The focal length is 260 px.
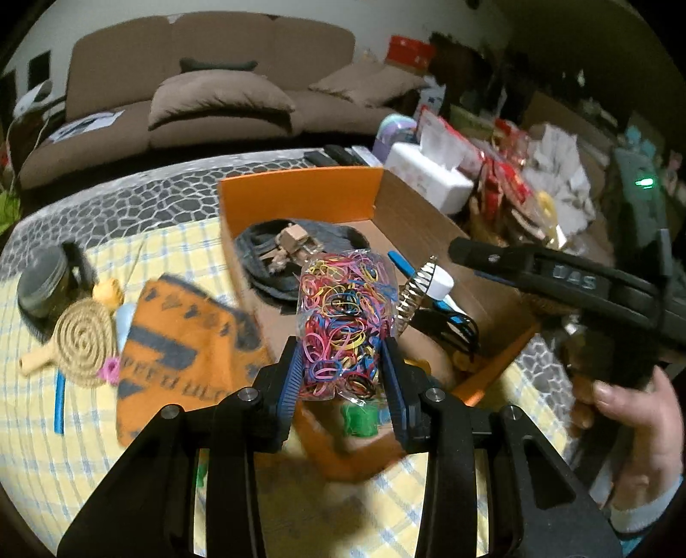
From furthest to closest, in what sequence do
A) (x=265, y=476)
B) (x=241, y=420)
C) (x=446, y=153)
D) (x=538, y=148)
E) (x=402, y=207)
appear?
(x=538, y=148) → (x=446, y=153) → (x=402, y=207) → (x=265, y=476) → (x=241, y=420)

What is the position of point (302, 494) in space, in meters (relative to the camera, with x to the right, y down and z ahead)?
(-0.031, 0.176, 0.161)

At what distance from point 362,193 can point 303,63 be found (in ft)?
4.557

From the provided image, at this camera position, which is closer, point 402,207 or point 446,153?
point 402,207

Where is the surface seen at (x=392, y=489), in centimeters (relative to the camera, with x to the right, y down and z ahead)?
(4.6, 18.4, 17.4)

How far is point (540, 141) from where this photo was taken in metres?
1.027

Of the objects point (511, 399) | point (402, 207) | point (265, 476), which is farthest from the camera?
point (402, 207)

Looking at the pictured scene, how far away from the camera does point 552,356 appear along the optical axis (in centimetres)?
31.6

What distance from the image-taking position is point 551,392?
10.58 inches

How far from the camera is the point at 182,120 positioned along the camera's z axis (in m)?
0.656

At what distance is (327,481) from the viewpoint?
17.3 cm

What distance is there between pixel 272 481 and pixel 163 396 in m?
0.109

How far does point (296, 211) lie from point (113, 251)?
0.262 meters

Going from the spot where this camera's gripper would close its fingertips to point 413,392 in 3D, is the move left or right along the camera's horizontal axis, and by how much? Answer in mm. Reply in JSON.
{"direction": "right", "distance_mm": 25}

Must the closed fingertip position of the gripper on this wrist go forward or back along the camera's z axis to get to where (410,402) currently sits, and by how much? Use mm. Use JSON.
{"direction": "back", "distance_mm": 54}

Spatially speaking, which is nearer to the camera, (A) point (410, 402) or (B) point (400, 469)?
(A) point (410, 402)

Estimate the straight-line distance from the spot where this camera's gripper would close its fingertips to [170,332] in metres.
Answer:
0.117

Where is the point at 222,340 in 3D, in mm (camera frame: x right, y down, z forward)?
(-88, 46, 179)

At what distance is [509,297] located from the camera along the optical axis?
0.802 feet

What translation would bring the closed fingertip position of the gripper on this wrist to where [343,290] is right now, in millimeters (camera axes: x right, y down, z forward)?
(2, -28, 4)

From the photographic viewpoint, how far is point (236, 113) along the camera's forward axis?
0.746 m

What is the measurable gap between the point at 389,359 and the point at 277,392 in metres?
0.047

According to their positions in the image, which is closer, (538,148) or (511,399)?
(511,399)

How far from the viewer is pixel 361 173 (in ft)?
1.128

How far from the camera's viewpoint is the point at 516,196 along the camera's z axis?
1.108 feet

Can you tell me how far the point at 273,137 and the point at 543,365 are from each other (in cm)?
105.8

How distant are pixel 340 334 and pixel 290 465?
0.147 metres
